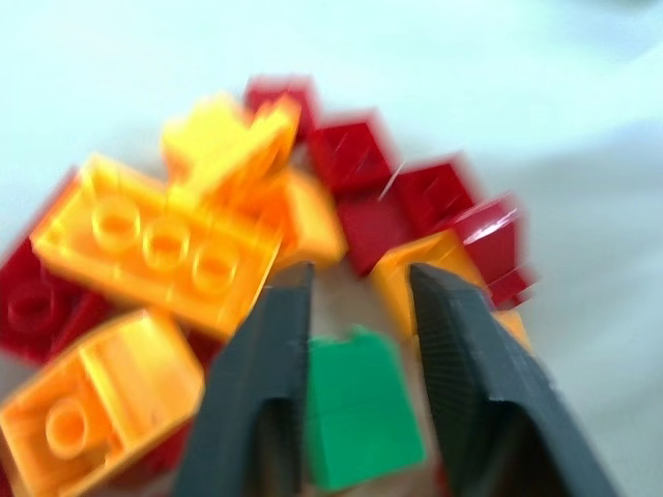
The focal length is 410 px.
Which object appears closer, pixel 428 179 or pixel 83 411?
pixel 83 411

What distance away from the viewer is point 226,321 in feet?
0.387

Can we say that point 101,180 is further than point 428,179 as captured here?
No

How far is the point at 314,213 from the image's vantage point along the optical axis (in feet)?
0.491

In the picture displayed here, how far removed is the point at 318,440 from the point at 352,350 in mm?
27

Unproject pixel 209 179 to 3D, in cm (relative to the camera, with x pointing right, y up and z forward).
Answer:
(-4.2, 2.4, 14.0)

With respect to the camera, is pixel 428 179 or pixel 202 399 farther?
pixel 428 179

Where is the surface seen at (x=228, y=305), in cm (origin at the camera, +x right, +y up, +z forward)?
(-3.0, -1.6, 12.0)

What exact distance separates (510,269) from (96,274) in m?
0.139

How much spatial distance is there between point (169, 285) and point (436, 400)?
0.081 meters

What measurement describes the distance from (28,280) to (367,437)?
11.2 centimetres

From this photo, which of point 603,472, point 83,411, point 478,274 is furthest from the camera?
point 478,274

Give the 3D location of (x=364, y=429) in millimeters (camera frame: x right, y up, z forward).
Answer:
(9, -50, 113)

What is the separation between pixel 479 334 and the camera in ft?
0.219

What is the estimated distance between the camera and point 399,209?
0.546 feet

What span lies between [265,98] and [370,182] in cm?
6.6

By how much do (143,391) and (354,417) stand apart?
0.056 m

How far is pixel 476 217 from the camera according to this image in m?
0.153

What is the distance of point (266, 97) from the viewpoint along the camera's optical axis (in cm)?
18.8

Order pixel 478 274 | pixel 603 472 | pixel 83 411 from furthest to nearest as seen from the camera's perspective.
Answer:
pixel 478 274, pixel 83 411, pixel 603 472

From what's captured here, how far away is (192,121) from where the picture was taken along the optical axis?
15.6 cm

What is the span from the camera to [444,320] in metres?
0.073

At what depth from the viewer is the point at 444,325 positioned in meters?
0.073
